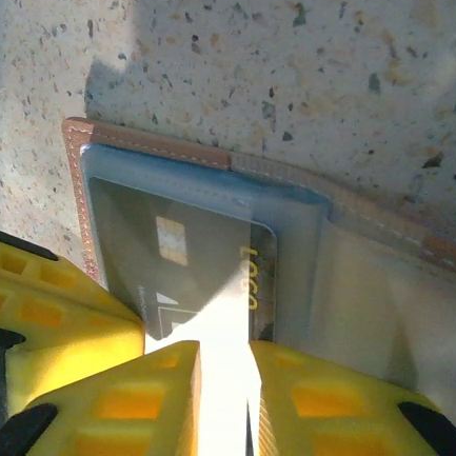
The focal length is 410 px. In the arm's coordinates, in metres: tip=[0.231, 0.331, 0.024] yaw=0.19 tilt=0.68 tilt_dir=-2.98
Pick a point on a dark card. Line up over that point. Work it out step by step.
Dark card: at (184, 266)
Spot straight below the gripper: (236, 349)
Offset right in the image ≈ -0.014 m
Offset up in the image ≈ 0.019 m
Image right, in the arm's axes = (cos(yaw), sin(yaw)) = (cos(0.19), sin(0.19)) = (0.982, 0.189)
Image up, in the arm's axes = (-sin(yaw), cos(yaw)) = (-0.189, 0.982)
Move = offset right × image right + offset up × image up = -0.014 × (0.982, 0.189) + 0.019 × (-0.189, 0.982) = (-0.017, 0.016) m
New position = tip + move = (0.231, 0.331) + (-0.017, 0.016) = (0.214, 0.347) m
Length of the move = √((-0.017)² + 0.016²) = 0.023 m
Already lined up (within 0.02 m)? 0.023 ≥ 0.02, so no
